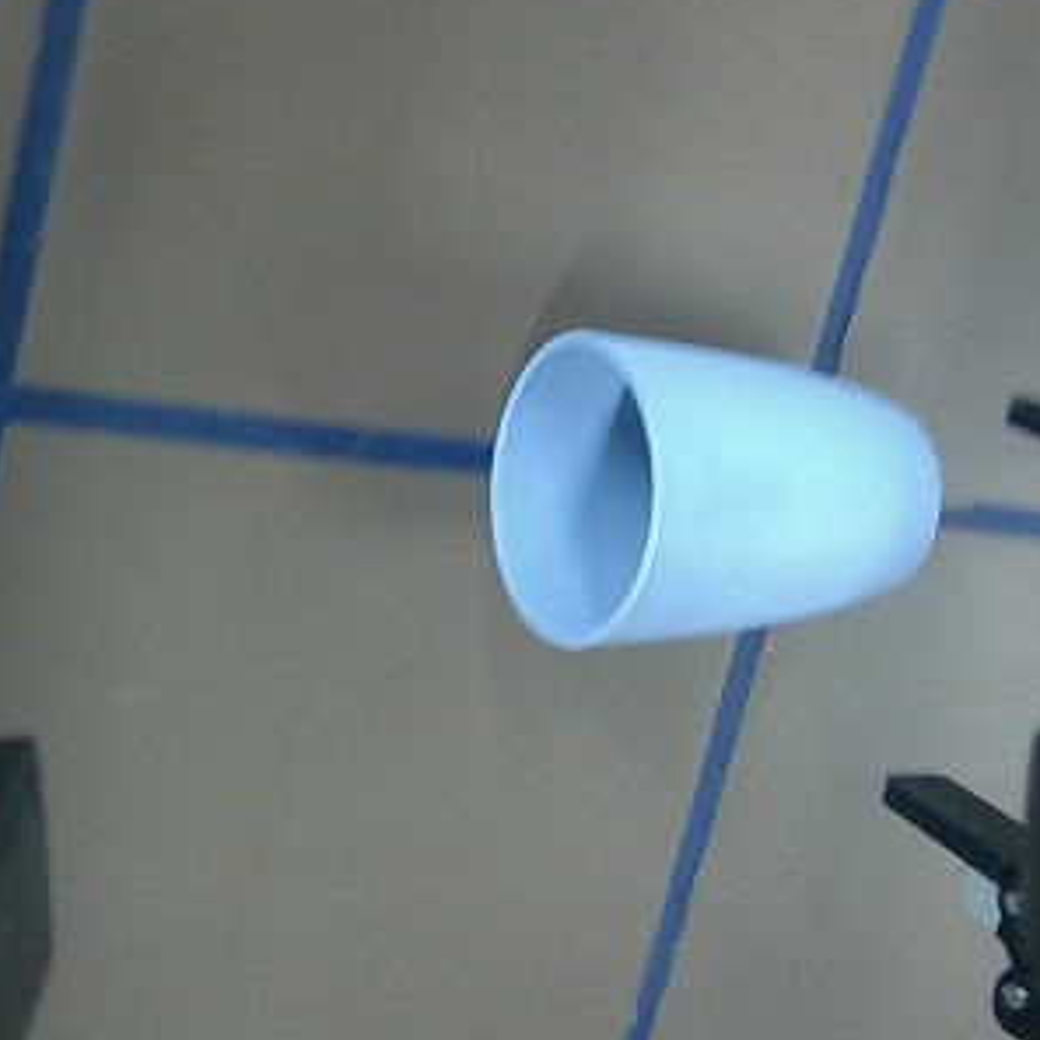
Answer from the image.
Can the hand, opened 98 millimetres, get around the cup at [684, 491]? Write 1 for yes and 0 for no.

1

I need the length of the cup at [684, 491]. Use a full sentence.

Based on the photo, the length of the cup at [684, 491] is estimated at 12.2 centimetres.

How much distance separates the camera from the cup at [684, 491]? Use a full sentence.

Along the camera's viewing axis, the cup at [684, 491] is 39.2 centimetres out.

